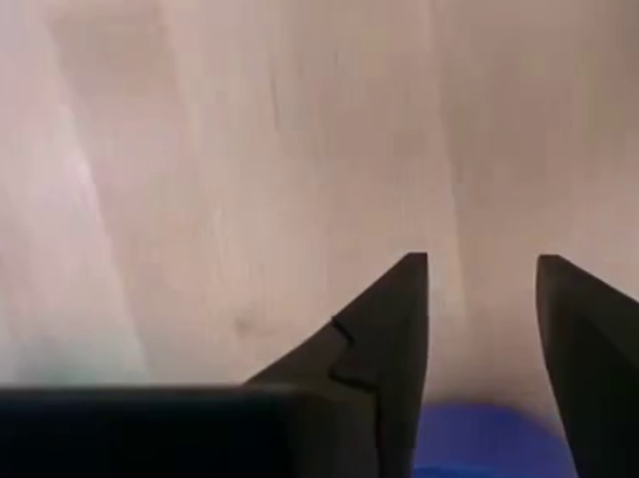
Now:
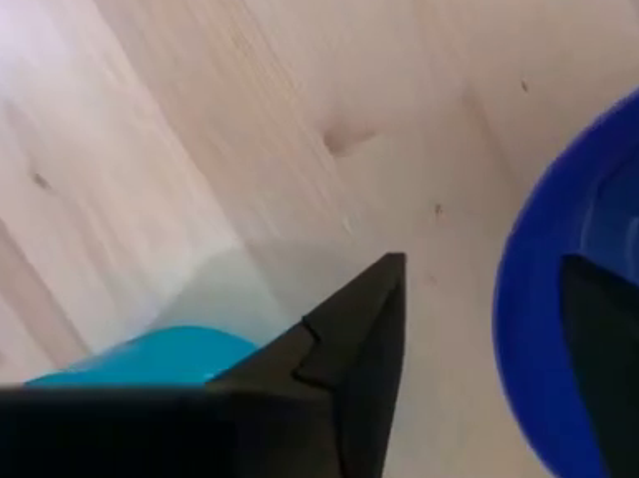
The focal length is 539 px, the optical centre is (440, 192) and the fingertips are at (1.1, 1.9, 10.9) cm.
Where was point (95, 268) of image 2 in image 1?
[6, 324]
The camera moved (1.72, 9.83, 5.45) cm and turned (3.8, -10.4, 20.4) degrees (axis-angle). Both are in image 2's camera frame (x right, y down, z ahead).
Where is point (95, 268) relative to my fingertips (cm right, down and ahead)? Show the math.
Same point in image 1: (6, 324)
Lens distortion: small
Without the rotation = (6, 324) rotated by (-3.8, 10.4, -20.4) degrees = (208, 462)
Parallax in y = 462 - 268 = 194 px
Pixels from centre = 462 - 192 = 270 px
Depth = (focal length * move down - pixels from centre * move ahead) / parallax = (539 * 9.83 - 270 * 5.45) / 194 = (5298.37 - 1471.5) / 194 = 3826.87 / 194 = 19.7 cm
Right of the camera: about -12.8 cm
Down from the camera: about 2.8 cm
Offset = (right, down, depth) - fingertips = (-12.8, 2.8, 19.7) - (1.1, 1.9, 10.9) = (-13.9, 0.9, 8.8) cm
Between the fingers? no
